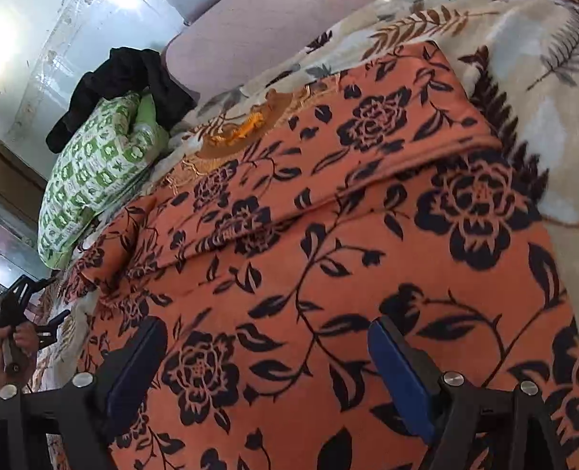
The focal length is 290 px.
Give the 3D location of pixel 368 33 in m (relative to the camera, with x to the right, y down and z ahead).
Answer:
(0.124, -0.300, 0.352)

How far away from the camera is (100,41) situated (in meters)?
0.635

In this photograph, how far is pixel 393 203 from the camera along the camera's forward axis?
178 millimetres

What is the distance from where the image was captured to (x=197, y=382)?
180mm

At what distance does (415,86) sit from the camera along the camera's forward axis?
0.203 m

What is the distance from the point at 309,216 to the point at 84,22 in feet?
3.258

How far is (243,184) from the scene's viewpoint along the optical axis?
0.930ft

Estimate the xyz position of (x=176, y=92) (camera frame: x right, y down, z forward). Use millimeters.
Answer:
(-226, -295, 519)

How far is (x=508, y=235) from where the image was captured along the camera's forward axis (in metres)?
0.120

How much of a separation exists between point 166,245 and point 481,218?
0.992 ft

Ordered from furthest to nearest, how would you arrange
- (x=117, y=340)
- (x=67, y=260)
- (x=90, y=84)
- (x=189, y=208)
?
(x=67, y=260) → (x=90, y=84) → (x=189, y=208) → (x=117, y=340)

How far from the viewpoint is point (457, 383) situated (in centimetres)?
7.0

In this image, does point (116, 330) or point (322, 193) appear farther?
point (116, 330)

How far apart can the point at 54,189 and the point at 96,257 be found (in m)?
0.377

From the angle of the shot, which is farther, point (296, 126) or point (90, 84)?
point (90, 84)

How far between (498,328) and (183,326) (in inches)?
8.42

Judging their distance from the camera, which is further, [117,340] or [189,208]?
[189,208]

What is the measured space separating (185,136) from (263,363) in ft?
1.685

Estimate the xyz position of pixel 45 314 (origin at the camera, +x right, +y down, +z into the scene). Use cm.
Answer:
(-65.7, 21.8, 56.8)

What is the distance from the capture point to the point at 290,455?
12.0 cm

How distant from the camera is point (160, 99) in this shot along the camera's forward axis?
1.766ft

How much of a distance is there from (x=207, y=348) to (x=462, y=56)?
0.356m

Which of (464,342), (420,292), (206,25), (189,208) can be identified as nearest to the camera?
(464,342)
